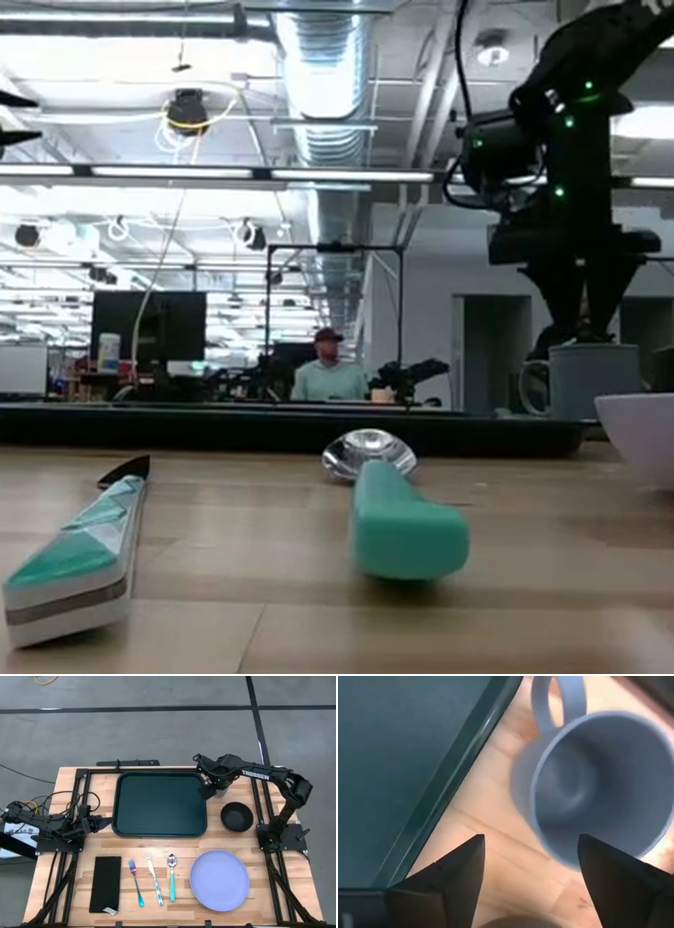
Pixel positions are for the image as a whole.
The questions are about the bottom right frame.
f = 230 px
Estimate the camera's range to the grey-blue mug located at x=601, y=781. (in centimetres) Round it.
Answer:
Estimated at 19cm.
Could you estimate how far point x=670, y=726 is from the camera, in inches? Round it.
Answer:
Roughly 9in from the viewpoint.
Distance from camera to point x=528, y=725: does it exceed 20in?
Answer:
No.
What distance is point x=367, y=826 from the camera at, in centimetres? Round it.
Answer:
Looks like 19cm.
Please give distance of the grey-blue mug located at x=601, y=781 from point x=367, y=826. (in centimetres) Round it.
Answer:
Looks like 20cm.
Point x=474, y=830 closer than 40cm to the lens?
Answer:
Yes.
